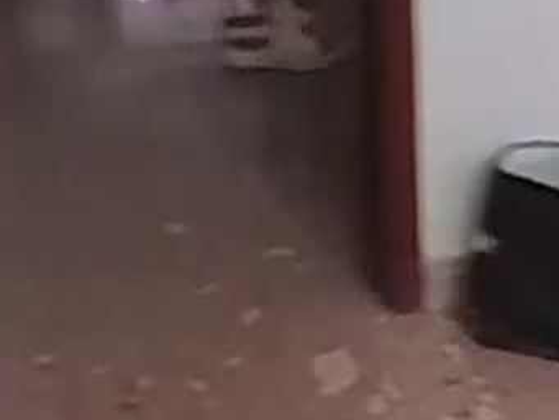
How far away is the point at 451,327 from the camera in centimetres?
158.2

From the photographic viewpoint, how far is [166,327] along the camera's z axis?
1657mm

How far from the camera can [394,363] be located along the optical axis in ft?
5.149

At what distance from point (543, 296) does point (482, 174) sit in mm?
184

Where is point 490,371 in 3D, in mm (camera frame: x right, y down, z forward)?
(281, 216, 1537)

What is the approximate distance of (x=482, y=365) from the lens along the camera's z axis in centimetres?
154.4

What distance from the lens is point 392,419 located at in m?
1.530

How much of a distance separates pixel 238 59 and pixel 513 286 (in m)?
1.085

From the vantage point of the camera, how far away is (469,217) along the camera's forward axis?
4.963 feet

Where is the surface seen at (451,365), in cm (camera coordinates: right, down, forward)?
(22.9, 20.8, 154.7)

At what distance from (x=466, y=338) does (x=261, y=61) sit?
3.332 ft

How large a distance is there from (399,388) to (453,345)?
0.308 ft

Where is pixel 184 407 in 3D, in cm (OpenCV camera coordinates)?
(-12.5, 26.4, 158.7)

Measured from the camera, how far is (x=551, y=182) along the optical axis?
4.785 feet

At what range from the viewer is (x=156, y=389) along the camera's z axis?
1593 mm

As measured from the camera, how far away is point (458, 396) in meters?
1.529
